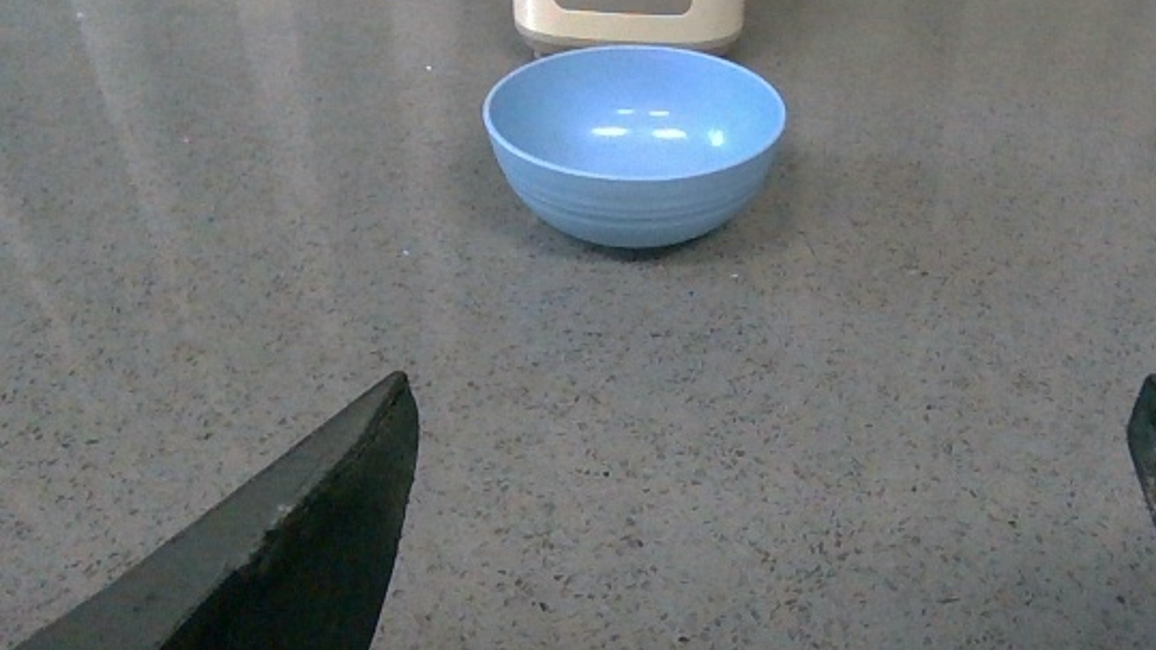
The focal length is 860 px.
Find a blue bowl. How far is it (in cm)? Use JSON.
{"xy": [631, 146], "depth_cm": 44.0}
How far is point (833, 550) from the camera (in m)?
0.253
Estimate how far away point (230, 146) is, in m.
0.459
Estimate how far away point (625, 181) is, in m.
0.336
